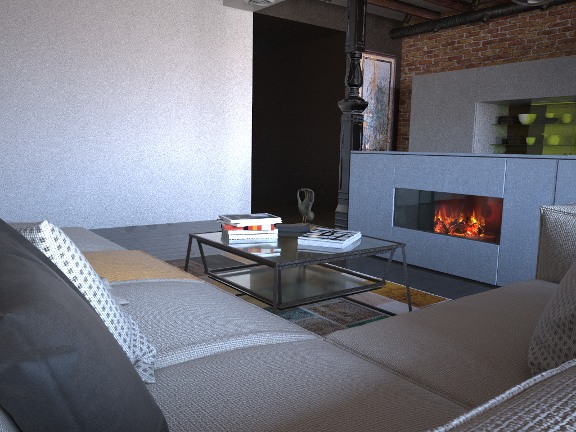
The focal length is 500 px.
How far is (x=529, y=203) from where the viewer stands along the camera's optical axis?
2.96 meters

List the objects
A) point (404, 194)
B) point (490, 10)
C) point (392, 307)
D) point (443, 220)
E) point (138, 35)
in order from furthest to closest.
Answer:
point (490, 10) → point (138, 35) → point (404, 194) → point (443, 220) → point (392, 307)

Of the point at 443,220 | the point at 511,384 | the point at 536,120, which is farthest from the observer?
the point at 536,120

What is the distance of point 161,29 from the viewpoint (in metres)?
5.20

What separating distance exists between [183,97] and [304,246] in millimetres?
3694

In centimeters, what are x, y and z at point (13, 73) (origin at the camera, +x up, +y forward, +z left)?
(130, 445, 245)

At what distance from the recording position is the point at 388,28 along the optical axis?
7176mm

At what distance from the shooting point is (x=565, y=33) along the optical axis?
5556mm

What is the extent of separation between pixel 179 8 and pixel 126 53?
0.79 meters

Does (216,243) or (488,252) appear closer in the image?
(216,243)

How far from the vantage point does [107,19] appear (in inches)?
192

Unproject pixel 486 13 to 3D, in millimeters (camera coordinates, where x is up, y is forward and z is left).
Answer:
(2466, 5988, -2387)

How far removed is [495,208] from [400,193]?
0.77 meters

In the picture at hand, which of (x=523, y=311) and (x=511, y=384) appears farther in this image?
(x=523, y=311)

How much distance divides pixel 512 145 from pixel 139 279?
564cm

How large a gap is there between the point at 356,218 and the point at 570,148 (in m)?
2.75

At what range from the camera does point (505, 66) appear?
540 centimetres

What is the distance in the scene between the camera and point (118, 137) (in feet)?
16.6

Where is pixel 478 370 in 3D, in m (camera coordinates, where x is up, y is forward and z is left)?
(-0.32, 1.07, -0.41)

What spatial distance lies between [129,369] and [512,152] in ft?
20.8

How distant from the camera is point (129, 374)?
63cm

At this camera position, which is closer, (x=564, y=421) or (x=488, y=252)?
(x=564, y=421)

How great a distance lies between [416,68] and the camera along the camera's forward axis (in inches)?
283
